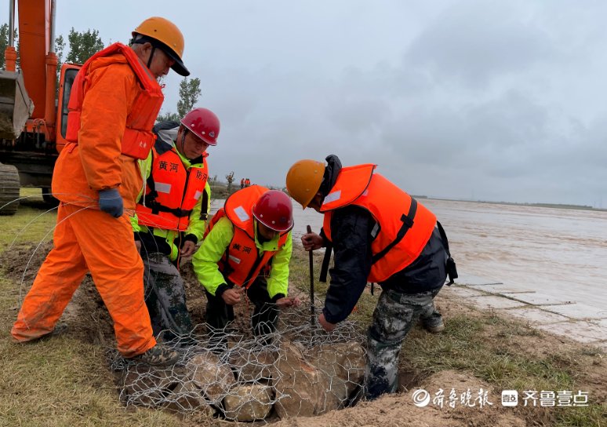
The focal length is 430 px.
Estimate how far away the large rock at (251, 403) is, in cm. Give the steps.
Opposite edges: (223, 402), (273, 402)
True size ≈ 32.5 cm
Apparent size = 273 − 223 = 50 px
Distance = focal length × true size / apparent size = 430 × 32.5 / 50 = 279.5 cm
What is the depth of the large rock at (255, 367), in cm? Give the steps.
Opposite edges: (228, 361), (275, 361)
True size ≈ 34.4 cm
Apparent size = 275 − 228 = 47 px
Distance = focal length × true size / apparent size = 430 × 34.4 / 47 = 314.7 cm
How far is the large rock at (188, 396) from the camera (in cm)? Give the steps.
Opposite edges: (161, 405), (211, 405)
True size ≈ 31.5 cm
Apparent size = 211 − 161 = 50 px
Distance = focal length × true size / apparent size = 430 × 31.5 / 50 = 270.9 cm
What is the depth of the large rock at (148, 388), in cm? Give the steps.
Opposite edges: (118, 381), (178, 381)
True size ≈ 39.6 cm
Apparent size = 178 − 118 = 60 px
Distance = focal length × true size / apparent size = 430 × 39.6 / 60 = 283.8 cm
